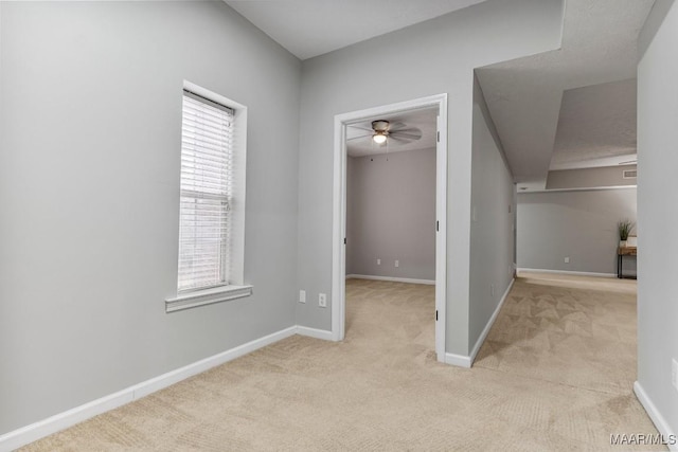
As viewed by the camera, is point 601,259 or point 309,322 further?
point 601,259

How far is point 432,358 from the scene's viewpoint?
2.71 m

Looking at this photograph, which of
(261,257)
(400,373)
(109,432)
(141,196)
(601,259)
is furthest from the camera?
(601,259)

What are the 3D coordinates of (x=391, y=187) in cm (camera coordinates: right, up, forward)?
(108, 79, 720)

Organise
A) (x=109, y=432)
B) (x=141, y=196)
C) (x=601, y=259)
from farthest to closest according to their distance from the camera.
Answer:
(x=601, y=259)
(x=141, y=196)
(x=109, y=432)

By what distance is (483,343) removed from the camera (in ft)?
10.3

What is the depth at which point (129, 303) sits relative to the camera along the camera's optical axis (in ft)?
6.51

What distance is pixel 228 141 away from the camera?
2.72 m

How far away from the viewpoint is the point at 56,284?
1.69 m

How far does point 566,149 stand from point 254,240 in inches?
241

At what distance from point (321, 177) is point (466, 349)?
1.85 metres

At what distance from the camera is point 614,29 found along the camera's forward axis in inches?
80.4

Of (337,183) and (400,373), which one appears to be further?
(337,183)

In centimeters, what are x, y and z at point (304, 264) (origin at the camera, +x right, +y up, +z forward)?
(-32, -36, 328)

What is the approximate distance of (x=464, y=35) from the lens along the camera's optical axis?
2586 mm

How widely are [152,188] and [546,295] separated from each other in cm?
579

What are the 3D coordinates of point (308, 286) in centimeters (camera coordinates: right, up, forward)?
(-28, -56, 326)

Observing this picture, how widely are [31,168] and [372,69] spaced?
2.43 metres

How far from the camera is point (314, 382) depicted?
2.24m

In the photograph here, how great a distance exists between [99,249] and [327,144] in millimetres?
1967

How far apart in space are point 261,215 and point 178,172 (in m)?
0.79

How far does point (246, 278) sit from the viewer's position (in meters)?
2.76

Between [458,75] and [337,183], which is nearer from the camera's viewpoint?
[458,75]
